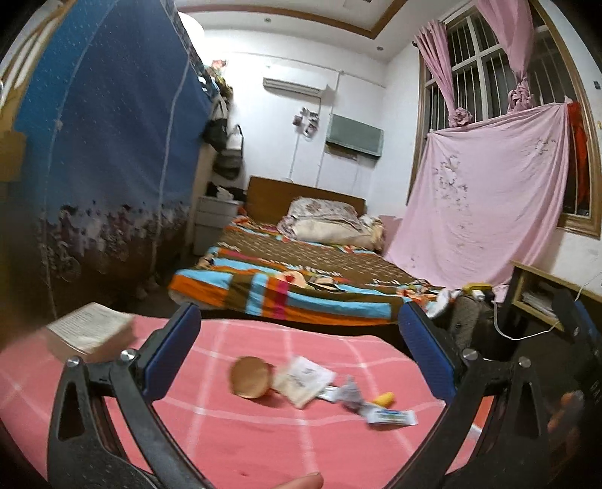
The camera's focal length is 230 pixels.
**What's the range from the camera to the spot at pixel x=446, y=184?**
Roughly 57.1 in.

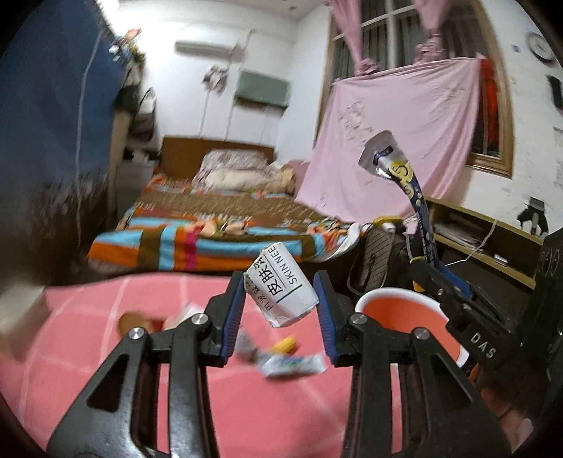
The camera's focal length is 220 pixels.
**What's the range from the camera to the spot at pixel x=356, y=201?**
Roughly 58.9 in.

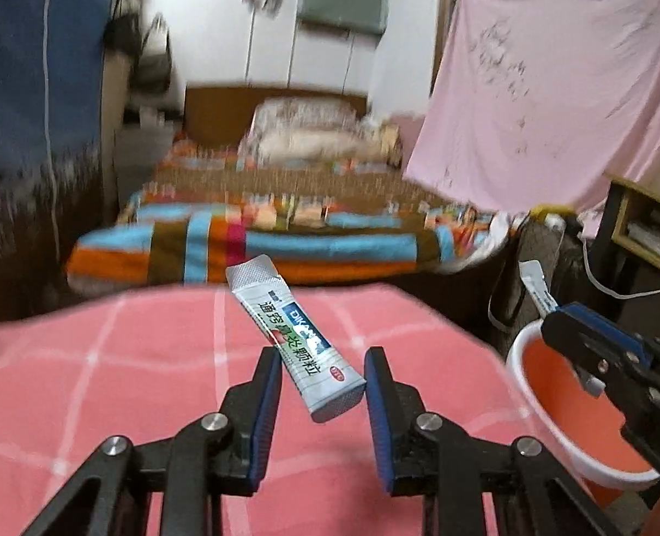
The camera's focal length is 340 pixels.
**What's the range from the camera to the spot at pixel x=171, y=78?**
Roughly 80.0 in.

